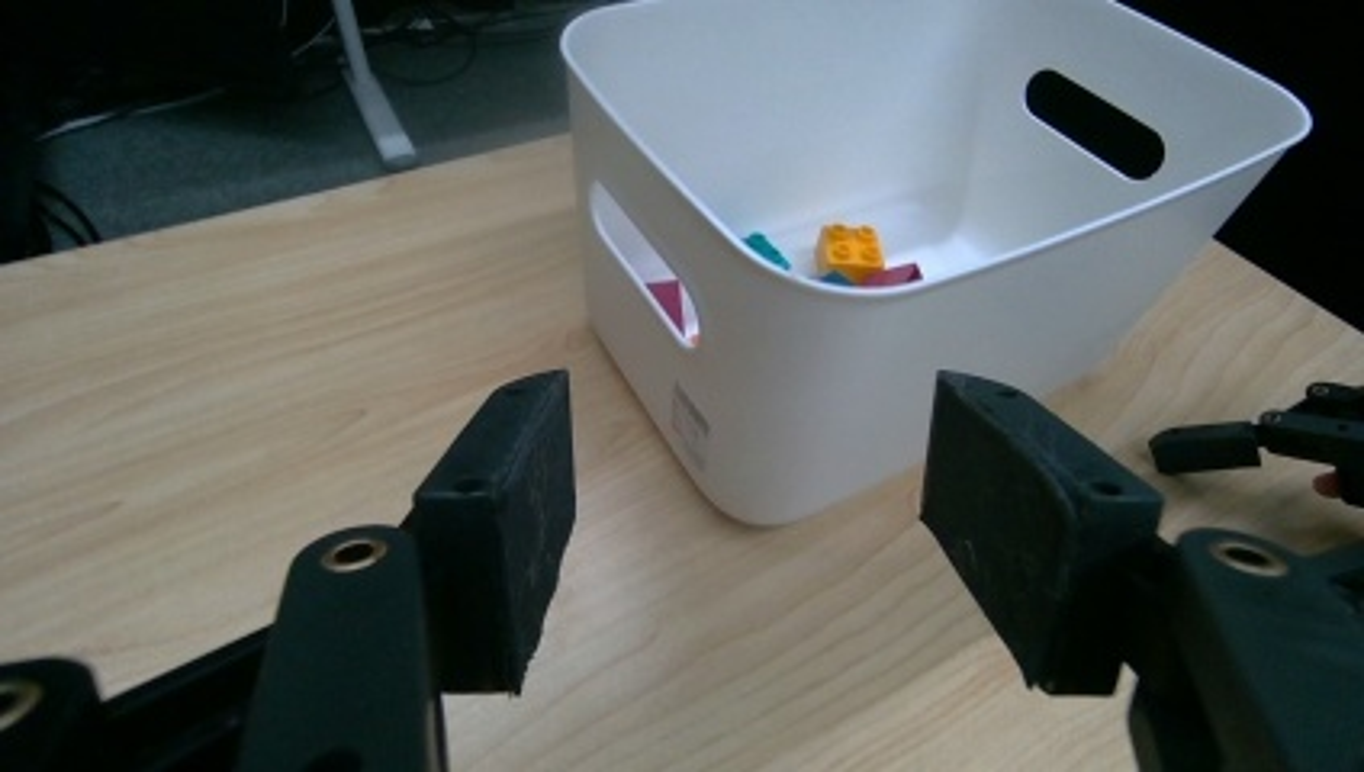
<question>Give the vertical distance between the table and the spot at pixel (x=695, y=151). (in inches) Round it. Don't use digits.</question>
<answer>three inches</answer>
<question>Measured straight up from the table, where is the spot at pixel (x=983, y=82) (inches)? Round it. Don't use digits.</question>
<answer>four inches</answer>
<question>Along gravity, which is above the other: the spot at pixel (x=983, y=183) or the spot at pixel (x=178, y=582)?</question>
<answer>the spot at pixel (x=983, y=183)</answer>
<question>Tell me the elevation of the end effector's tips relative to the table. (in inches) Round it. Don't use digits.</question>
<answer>seven inches</answer>
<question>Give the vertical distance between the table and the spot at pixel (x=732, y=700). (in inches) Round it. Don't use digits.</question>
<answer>zero inches</answer>
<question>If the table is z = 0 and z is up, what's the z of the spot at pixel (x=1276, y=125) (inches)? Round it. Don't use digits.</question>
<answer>six inches</answer>
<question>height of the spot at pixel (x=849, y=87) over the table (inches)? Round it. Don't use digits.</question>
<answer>four inches</answer>
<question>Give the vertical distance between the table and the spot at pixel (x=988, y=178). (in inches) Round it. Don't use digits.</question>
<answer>two inches</answer>
